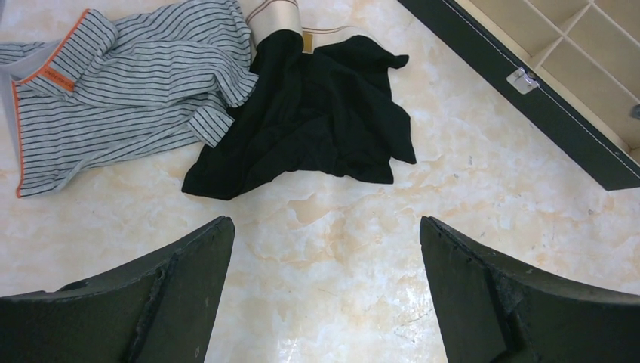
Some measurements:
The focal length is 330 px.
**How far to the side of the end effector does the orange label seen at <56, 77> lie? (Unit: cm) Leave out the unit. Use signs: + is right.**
-25

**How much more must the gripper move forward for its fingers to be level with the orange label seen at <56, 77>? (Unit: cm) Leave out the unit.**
18

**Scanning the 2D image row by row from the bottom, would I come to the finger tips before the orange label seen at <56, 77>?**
yes

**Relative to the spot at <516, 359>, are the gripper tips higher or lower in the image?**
higher

